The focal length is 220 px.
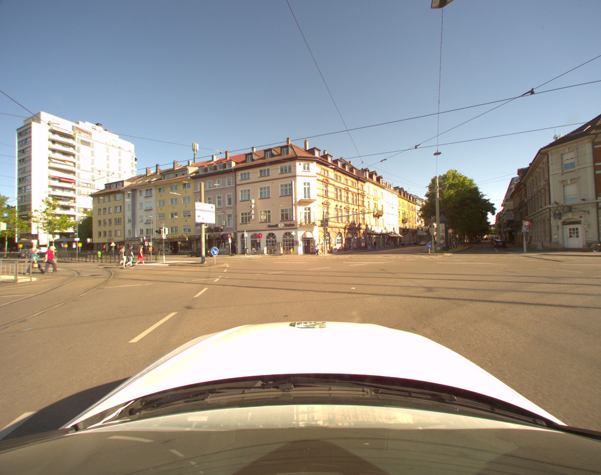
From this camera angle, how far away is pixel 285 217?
1371 inches

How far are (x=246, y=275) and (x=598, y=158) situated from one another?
34.3 meters

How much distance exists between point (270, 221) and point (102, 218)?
4624 cm

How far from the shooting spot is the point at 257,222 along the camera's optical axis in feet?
120

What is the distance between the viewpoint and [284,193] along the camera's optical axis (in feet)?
114

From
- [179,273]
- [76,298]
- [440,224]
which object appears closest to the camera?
[76,298]

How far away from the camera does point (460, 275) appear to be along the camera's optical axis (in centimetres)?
887

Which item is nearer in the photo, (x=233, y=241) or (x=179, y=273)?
(x=179, y=273)

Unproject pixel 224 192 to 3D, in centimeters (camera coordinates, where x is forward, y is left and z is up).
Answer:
(3939, 1410, 761)

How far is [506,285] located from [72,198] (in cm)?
10264

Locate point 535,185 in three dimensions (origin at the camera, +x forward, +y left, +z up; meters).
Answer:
(33.04, -33.93, 7.39)

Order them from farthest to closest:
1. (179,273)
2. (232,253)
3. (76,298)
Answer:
(232,253) → (179,273) → (76,298)

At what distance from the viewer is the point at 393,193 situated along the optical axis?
6238cm

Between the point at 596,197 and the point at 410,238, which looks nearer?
the point at 596,197

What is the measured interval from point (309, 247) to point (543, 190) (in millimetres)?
31304

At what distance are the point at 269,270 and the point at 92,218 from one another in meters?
66.0

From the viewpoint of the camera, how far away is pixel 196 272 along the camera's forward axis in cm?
1235

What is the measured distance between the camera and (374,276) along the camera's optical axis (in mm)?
9276

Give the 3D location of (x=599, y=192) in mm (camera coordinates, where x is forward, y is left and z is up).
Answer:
(21650, -28369, 4156)

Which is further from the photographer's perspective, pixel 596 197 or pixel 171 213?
pixel 171 213

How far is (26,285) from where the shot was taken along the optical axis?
371 inches

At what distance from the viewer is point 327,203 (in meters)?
36.5

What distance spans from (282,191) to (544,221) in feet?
115
